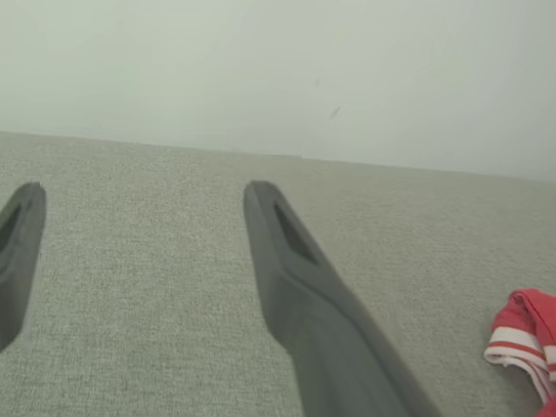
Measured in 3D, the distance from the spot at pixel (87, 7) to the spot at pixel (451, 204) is 42.8 centimeters.
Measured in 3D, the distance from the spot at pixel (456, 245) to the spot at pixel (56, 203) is 28.9 centimeters.
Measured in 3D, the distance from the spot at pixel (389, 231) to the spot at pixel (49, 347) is 26.0 centimeters.
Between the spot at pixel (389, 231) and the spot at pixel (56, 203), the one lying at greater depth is the spot at pixel (389, 231).
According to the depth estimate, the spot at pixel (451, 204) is 47.1 centimeters from the camera.
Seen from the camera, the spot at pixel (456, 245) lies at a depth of 40.2 centimeters.
